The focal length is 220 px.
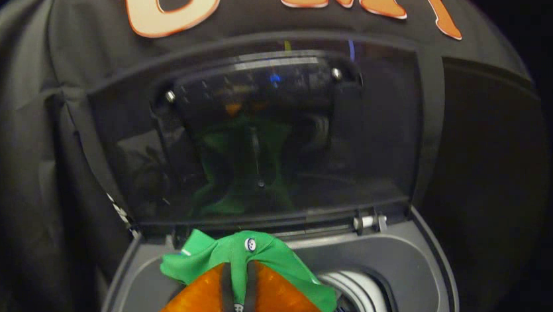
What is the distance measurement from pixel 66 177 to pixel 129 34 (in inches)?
21.06

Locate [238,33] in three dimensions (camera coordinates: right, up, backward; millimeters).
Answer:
(-78, 362, -467)

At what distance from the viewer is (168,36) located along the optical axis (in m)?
0.455

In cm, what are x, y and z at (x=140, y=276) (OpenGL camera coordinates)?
(-19.0, -19.7, -21.9)

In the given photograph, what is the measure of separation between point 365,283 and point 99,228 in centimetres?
78.4

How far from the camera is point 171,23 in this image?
43.5 cm

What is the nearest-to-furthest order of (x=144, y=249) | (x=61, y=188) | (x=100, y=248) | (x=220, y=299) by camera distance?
(x=220, y=299) < (x=144, y=249) < (x=61, y=188) < (x=100, y=248)

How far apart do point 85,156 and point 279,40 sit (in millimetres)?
675

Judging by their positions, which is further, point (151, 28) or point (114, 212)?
point (114, 212)

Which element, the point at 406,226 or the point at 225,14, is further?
the point at 225,14

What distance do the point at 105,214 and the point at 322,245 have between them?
0.691m

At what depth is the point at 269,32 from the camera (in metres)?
0.467

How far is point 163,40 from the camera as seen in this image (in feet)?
1.510

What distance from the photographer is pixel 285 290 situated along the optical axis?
0.093m

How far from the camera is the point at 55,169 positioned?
37.0cm

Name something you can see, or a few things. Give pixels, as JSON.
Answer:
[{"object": "grey washing machine", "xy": [406, 275]}, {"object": "white drum", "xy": [366, 301]}, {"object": "green garment", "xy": [234, 255]}]

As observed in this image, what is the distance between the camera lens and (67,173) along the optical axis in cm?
42.1

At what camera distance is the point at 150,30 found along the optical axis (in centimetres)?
43.7
